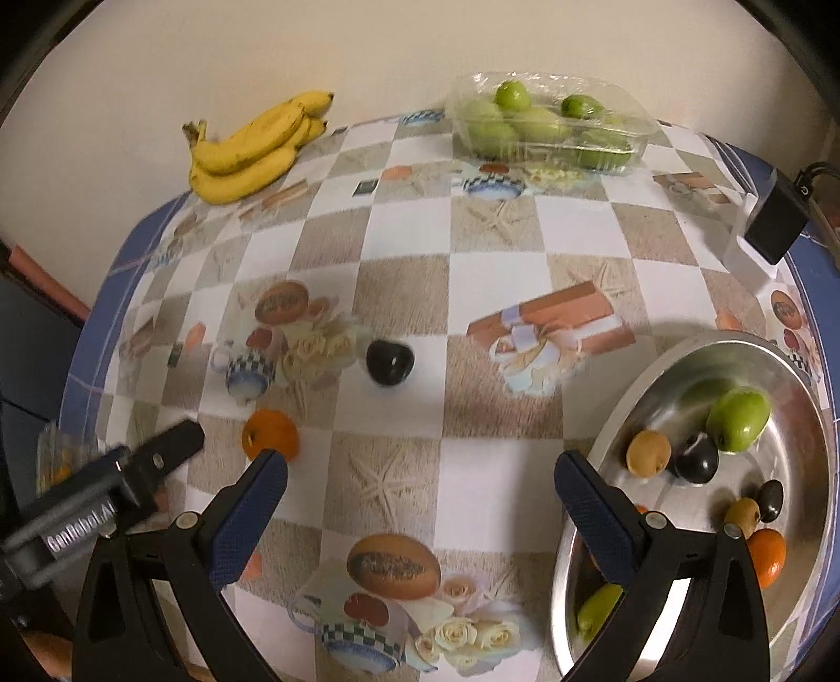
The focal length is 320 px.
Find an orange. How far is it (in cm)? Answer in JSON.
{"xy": [269, 429], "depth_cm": 16.5}
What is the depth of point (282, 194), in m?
0.30
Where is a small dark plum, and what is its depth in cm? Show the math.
Position in the image: (389, 361)
Edges: (365, 358), (411, 368)
Apparent size = sqrt((411 - 365)^2 + (368 - 358)^2) = 47 px
Real size ≈ 2.6 cm
Depth = focal length * real size / apparent size = 320 * 2.6 / 47 = 17.7 cm
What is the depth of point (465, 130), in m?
0.22
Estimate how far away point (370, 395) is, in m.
0.19
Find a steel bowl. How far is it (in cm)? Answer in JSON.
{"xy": [672, 396], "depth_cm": 13.7}
